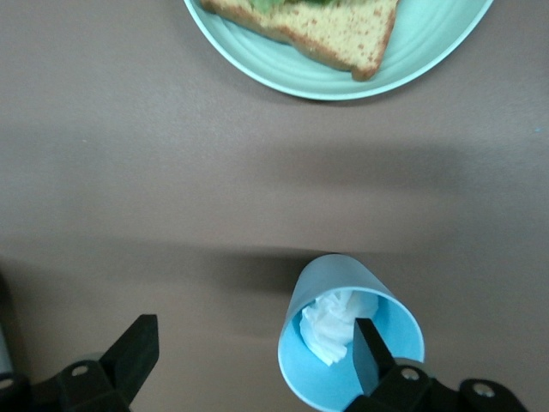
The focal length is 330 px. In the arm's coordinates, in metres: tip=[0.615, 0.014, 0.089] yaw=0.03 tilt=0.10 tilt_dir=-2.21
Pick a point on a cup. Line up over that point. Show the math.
Cup: pixel (324, 386)
Going straight down, the gripper lands at: (270, 271)
Error right in the image ~ 0.036 m
Error up in the image ~ -0.050 m
Image right, in the arm's axes = (cos(yaw), sin(yaw)) = (cos(0.03), sin(0.03)) = (1.000, 0.030)
Image up, in the arm's axes = (-sin(yaw), cos(yaw)) = (-0.030, 1.000)
Move = error right * image right + error up * image up = 0.036 * (1.000, 0.030) + (-0.050) * (-0.030, 1.000) = (0.037, -0.049) m
New position = tip + move = (0.615, 0.014) + (0.037, -0.049) = (0.652, -0.035) m
Length of the move = sqrt(0.037**2 + (-0.049)**2) = 0.061 m
Lined up already (within 0.02 m)? 0.061 >= 0.02, so no
